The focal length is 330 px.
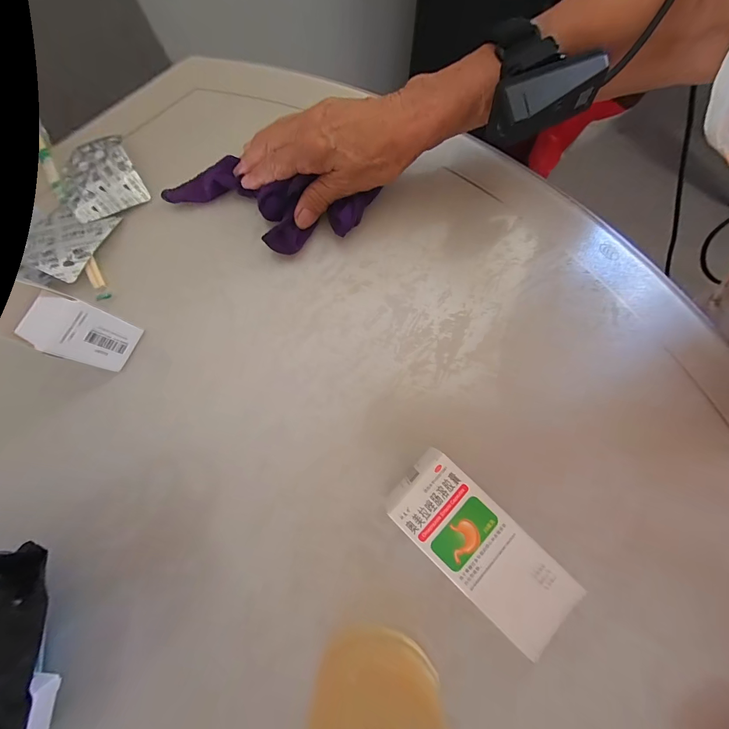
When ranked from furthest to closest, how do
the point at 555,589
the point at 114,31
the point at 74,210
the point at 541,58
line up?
the point at 114,31 → the point at 74,210 → the point at 541,58 → the point at 555,589

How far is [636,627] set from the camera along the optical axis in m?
0.233

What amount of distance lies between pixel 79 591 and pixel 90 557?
2.3cm

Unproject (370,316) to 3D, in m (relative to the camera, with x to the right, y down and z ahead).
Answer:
(0.005, -0.041, 0.284)

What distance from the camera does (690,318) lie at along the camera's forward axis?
0.895 feet

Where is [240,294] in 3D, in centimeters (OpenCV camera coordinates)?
(-11.1, -6.3, 29.5)

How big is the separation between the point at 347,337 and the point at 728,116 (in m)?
0.284

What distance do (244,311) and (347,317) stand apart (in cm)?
9.3

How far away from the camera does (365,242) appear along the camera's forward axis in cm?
29.7

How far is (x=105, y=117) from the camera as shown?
0.333m

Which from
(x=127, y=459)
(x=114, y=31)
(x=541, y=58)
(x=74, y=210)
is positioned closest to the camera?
(x=541, y=58)

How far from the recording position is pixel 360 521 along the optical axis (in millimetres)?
250

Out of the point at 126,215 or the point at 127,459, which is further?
the point at 126,215

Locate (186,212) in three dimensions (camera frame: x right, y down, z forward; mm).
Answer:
(-165, -141, 307)

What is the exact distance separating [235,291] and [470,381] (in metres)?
0.220

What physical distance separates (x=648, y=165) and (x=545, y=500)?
728 millimetres

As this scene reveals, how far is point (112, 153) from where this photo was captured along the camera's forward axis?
0.304 m

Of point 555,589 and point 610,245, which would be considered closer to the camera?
point 555,589

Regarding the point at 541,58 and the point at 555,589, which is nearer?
the point at 555,589

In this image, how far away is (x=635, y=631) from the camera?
233 mm

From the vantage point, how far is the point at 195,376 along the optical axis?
28.0cm

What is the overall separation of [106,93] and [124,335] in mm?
430

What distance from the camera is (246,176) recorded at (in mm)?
296
